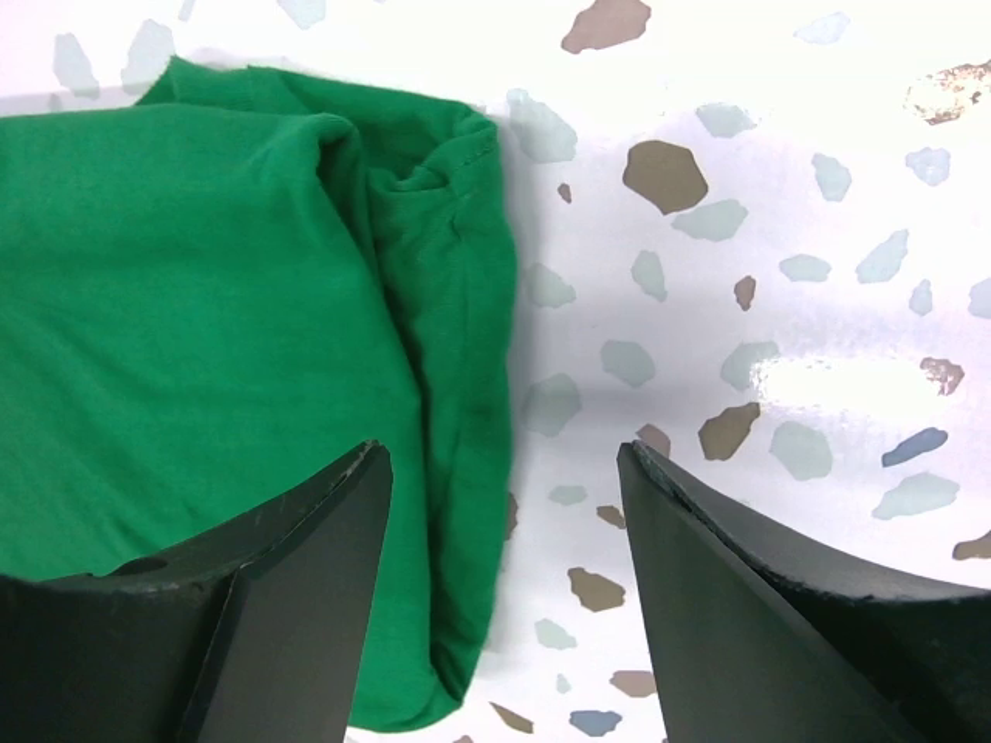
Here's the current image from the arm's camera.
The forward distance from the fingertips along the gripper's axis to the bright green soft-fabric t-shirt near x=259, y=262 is 4 centimeters.
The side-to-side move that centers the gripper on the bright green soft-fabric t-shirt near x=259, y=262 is 6 centimeters left.
